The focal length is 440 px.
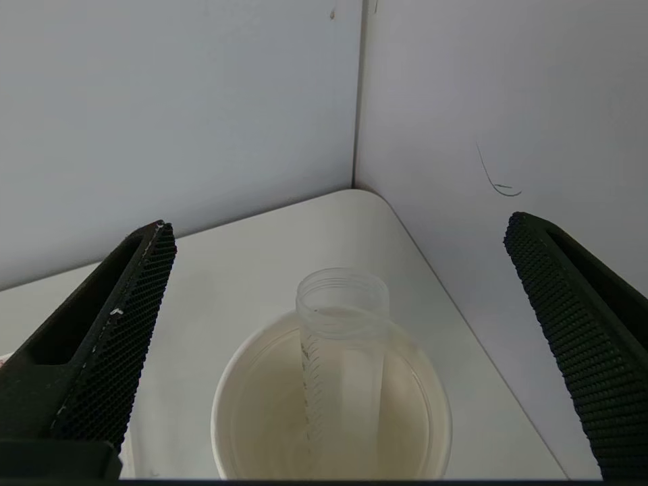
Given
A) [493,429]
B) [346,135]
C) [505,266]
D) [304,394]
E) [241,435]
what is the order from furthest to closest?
[346,135] → [493,429] → [505,266] → [304,394] → [241,435]

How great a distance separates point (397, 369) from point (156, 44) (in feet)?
0.63

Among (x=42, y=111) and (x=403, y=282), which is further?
(x=403, y=282)

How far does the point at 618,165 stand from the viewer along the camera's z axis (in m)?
0.14

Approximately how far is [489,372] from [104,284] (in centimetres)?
21.1

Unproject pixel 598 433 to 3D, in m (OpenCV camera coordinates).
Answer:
(0.053, 0.037, 0.086)

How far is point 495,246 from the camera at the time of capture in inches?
8.17

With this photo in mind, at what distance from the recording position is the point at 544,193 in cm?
16.8

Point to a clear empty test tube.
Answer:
(341, 351)

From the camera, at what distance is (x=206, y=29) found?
0.735 ft

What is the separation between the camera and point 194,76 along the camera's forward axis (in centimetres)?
23.9

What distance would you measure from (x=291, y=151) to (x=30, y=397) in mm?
255

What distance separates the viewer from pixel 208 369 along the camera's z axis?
24.4cm

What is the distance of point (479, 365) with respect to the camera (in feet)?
0.81

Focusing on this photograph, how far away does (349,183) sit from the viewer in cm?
35.2

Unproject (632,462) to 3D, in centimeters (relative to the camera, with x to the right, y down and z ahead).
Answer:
(5.3, 3.8, 7.7)

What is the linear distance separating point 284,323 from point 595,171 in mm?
116

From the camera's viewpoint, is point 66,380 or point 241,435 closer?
point 66,380
